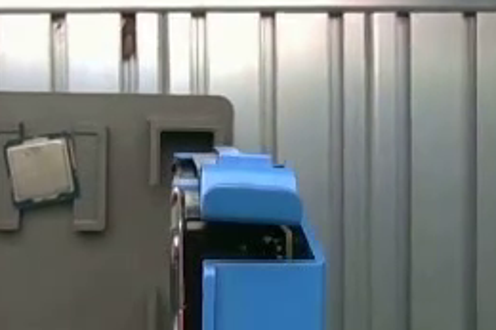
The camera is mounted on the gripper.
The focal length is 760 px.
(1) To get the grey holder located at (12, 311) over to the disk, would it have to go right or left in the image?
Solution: Right.
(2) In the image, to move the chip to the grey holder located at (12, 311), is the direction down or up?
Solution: Down.
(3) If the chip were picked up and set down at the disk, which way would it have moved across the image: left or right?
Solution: Right.
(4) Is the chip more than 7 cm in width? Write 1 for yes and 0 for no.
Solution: 0
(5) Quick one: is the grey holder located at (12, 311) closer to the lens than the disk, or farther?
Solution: Farther.
